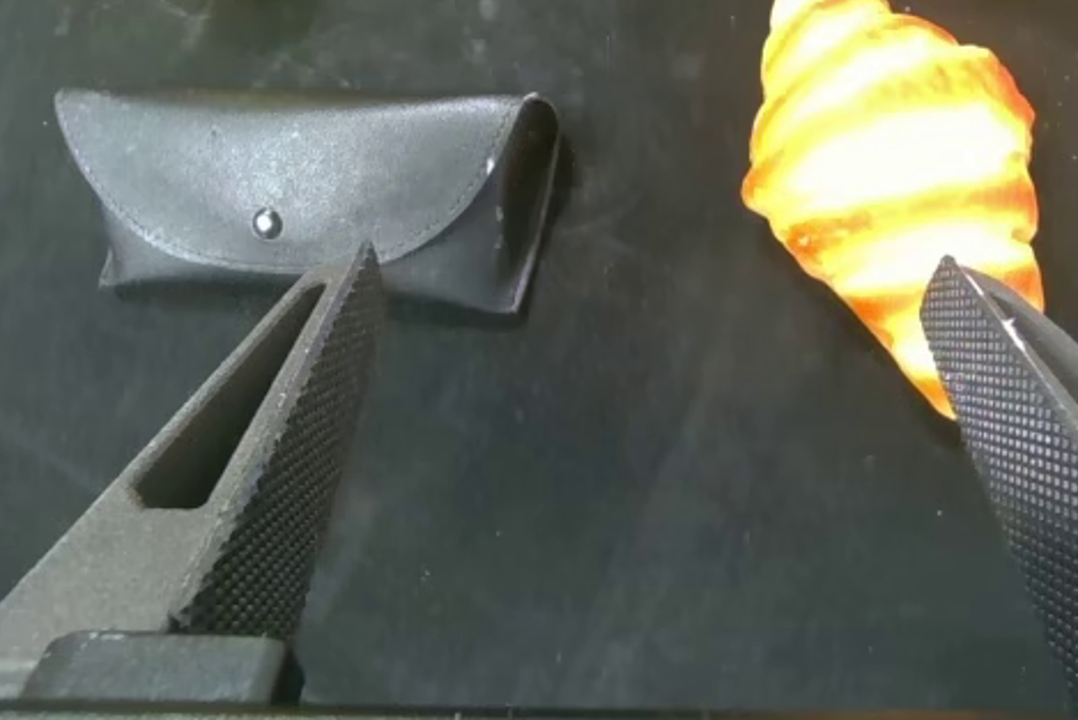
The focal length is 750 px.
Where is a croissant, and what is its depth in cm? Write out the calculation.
Pixel: (890, 141)
Edges: (800, 262), (1004, 68)
Size in pixels = sqrt((1004 - 800)**2 + (262 - 68)**2) = 282 px
Actual size ~ 7.8 cm
Depth = focal length * actual size / size in pixels = 750 * 7.8 / 282 = 20.7 cm
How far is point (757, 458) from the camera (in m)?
0.239
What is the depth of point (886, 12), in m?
0.227
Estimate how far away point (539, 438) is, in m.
0.252
